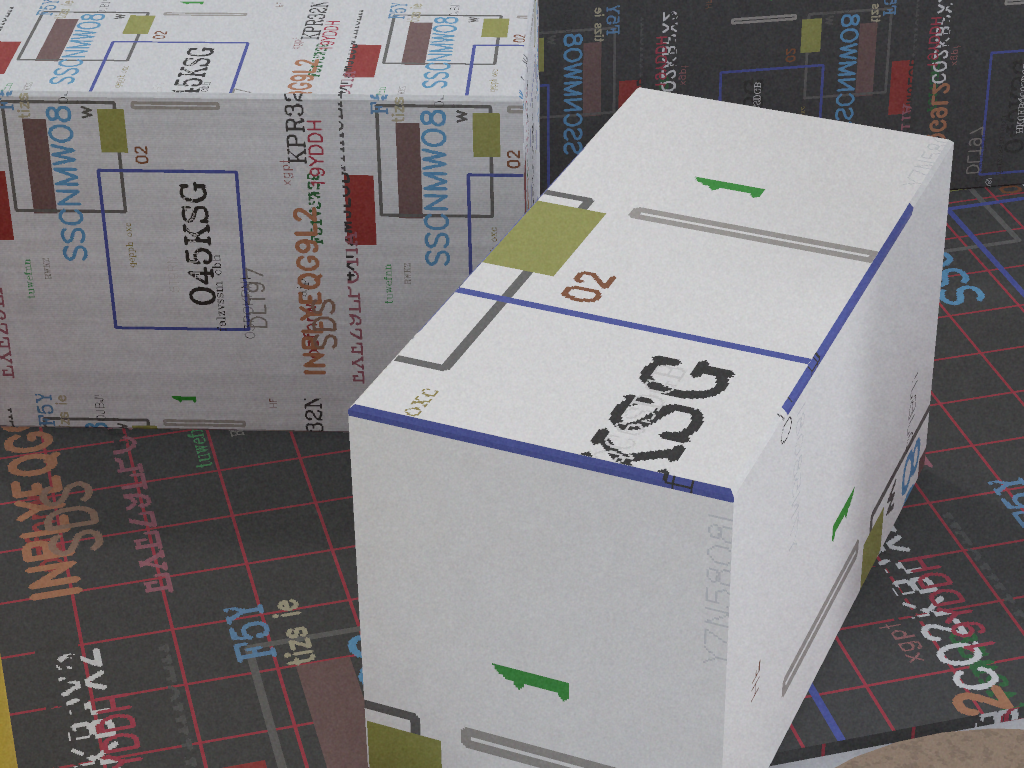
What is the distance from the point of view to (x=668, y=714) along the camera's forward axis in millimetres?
377

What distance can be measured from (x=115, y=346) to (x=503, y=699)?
13.9 centimetres

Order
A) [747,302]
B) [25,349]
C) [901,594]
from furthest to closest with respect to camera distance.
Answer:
[25,349] → [901,594] → [747,302]

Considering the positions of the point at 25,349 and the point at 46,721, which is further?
the point at 25,349

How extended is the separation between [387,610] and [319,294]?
0.107m

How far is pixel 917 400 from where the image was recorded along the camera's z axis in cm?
46.4

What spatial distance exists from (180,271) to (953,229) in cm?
18.9

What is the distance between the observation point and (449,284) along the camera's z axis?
1.567 ft

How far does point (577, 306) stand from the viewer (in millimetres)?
396

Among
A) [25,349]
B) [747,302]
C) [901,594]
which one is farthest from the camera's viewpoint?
[25,349]

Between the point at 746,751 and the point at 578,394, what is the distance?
0.065 m

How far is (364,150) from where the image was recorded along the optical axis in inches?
18.23

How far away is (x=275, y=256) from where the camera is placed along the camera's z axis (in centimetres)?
47.6

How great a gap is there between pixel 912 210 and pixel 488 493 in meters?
0.103

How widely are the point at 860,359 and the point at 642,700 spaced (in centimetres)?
7.3

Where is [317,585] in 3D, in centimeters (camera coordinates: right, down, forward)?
(-3.6, 3.7, 45.4)

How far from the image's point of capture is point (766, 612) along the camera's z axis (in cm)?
38.4

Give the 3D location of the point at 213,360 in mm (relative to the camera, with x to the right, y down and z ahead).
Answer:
(-59, -5, 489)

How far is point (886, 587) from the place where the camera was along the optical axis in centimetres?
45.1

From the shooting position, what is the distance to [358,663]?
0.434m

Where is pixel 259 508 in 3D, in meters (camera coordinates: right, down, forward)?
(-0.049, 0.024, 0.475)

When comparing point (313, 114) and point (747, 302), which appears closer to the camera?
point (747, 302)
